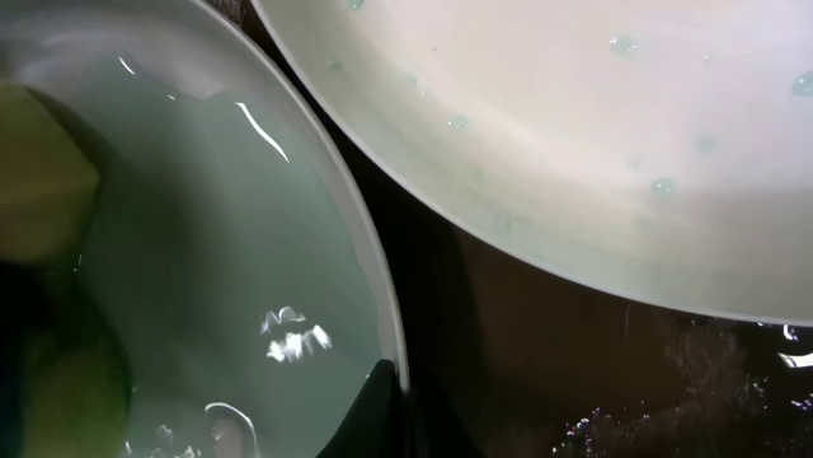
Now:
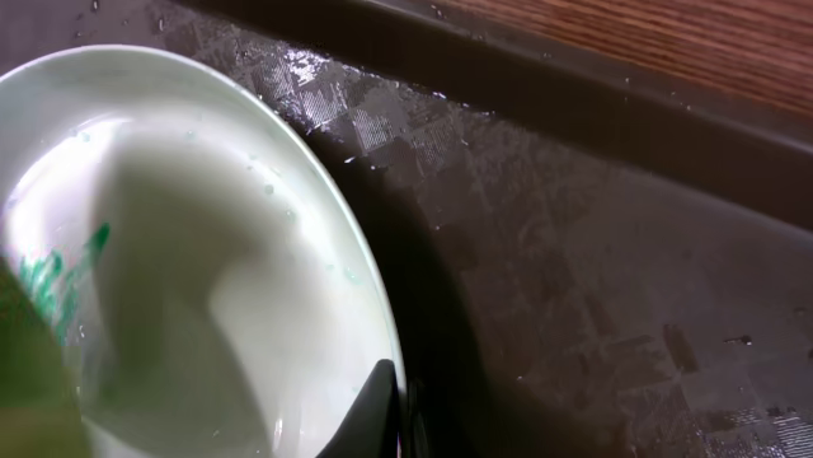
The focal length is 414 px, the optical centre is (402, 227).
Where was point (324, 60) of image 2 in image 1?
out of view
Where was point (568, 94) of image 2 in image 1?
out of view
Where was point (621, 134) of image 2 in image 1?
out of view
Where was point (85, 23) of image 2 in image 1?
out of view
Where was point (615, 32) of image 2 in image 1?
out of view
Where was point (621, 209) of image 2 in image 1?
out of view
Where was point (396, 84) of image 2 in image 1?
out of view
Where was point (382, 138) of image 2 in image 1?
out of view
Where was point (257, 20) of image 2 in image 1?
out of view
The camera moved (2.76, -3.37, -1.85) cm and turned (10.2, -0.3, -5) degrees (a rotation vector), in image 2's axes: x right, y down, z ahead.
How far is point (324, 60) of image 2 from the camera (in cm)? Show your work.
Same point in image 1: out of view, so can't triangulate
Estimated depth ≈ 11.3 cm
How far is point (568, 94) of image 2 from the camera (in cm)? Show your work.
Same point in image 1: out of view, so can't triangulate
Estimated depth ≈ 9.6 cm
